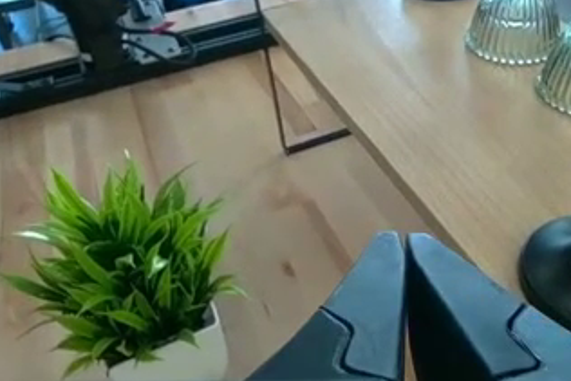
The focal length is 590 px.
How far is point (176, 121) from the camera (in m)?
0.636
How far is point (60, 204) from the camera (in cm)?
30.1
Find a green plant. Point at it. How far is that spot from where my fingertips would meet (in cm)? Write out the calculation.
Where the fingertips would meet: pixel (415, 263), depth ≈ 10.9 cm
Green plant: pixel (127, 286), depth ≈ 30.0 cm
Ahead = object depth − fingertip depth = 30.0 − 10.9 = 19.1 cm
Right of the fingertips ≈ -12.9 cm
Down from the fingertips ≈ 4.5 cm
Straight-line distance = √(ahead² + right² + down²) = √(19.1² + (-12.9)² + 4.5²) = 23.5 cm
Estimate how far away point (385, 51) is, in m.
0.426
